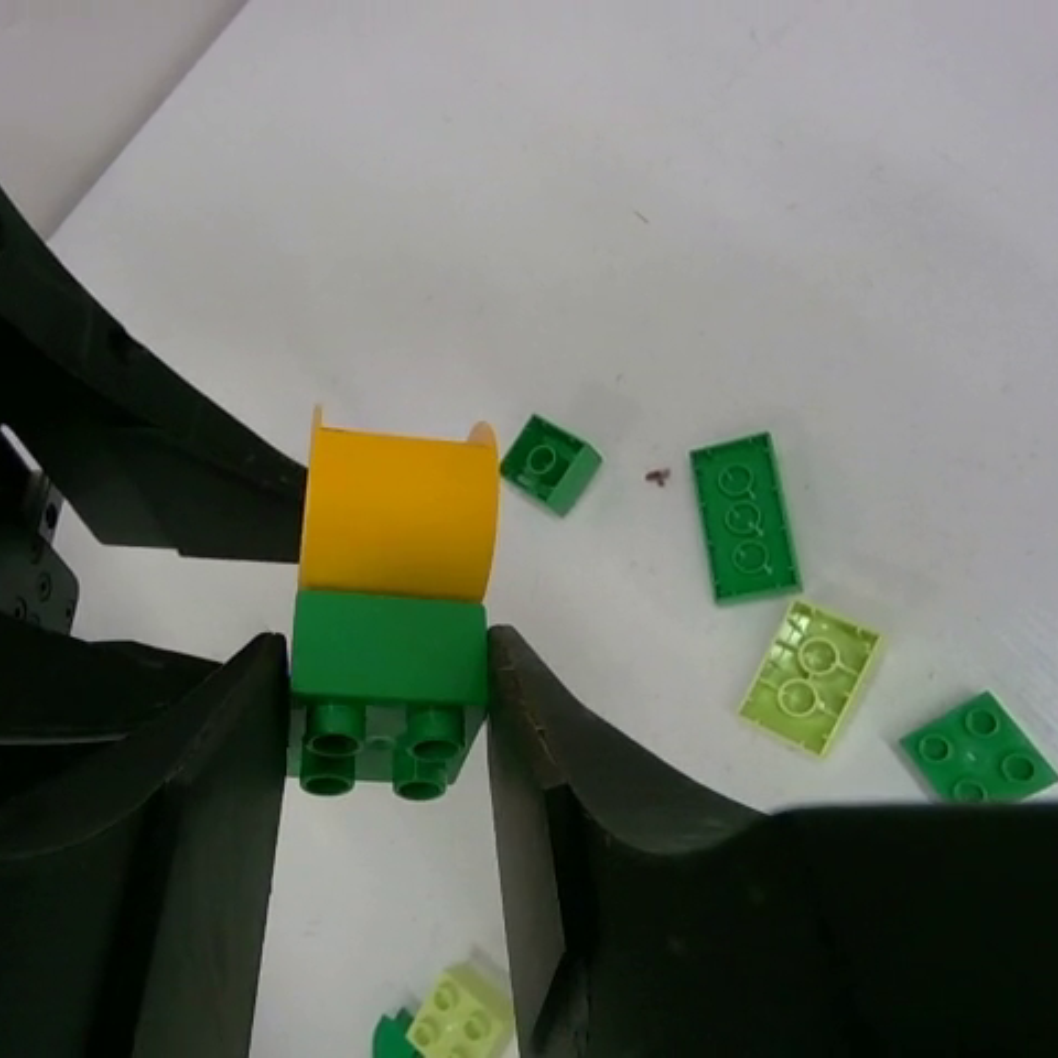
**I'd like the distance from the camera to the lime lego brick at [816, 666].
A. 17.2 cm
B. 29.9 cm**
B.

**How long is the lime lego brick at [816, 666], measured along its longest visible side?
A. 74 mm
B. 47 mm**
B.

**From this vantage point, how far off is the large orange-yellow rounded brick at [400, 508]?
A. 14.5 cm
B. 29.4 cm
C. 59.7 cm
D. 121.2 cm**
A.

